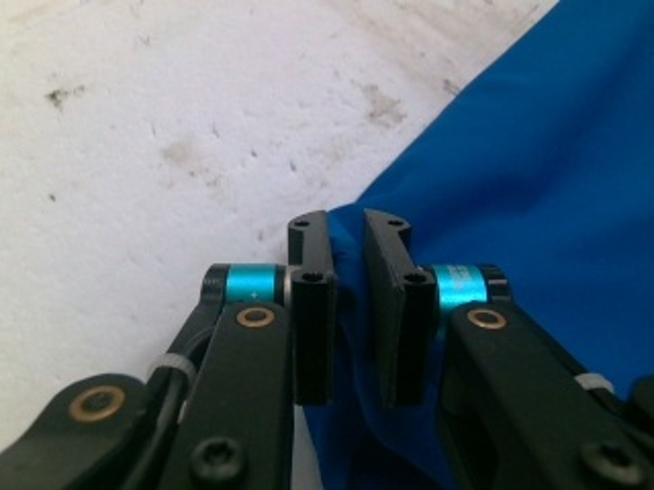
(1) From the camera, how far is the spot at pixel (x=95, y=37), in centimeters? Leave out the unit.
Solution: 16.9
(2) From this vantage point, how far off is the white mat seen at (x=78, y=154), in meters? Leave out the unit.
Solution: 0.141
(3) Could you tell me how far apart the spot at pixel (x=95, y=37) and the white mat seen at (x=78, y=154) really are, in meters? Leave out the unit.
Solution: 0.059
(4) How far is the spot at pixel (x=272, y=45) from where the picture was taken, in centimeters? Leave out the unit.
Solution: 17.7
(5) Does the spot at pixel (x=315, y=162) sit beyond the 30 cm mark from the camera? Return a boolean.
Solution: False
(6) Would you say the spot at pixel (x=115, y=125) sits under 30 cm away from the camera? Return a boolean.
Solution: True
